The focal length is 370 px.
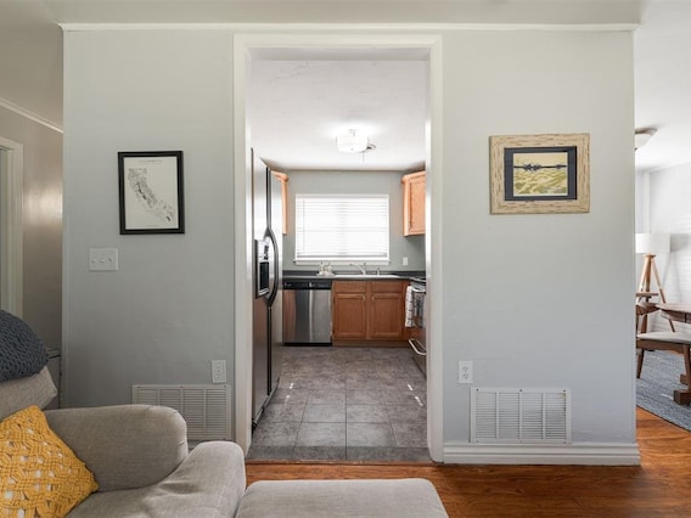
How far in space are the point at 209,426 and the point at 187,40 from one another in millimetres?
2220

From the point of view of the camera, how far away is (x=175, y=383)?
209 centimetres

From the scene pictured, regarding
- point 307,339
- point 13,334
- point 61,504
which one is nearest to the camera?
point 61,504

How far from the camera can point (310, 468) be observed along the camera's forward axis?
204cm

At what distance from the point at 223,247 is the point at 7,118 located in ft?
8.44

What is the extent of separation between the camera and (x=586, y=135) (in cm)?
212

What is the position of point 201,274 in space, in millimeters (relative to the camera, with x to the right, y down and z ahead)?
(-837, 87, 2105)

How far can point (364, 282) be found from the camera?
194 inches

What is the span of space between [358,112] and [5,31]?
7.95 feet

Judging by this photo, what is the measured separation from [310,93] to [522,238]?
1947 mm

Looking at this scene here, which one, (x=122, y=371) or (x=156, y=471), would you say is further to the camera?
(x=122, y=371)

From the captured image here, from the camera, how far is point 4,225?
3072 mm

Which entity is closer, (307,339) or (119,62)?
(119,62)

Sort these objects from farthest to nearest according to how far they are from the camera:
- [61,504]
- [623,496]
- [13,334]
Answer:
[623,496] > [13,334] > [61,504]

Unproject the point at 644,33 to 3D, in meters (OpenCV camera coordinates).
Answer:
(1.76, -1.33, 2.19)

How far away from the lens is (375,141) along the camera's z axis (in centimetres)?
412

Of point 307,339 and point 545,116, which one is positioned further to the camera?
point 307,339

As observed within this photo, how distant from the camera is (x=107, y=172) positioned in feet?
6.88

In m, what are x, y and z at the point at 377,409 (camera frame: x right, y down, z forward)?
(0.25, 1.17, 2.85)

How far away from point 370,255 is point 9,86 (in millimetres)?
4254

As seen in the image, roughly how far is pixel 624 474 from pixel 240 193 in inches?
104

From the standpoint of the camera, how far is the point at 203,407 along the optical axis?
2080mm

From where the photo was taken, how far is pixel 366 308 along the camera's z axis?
492 cm
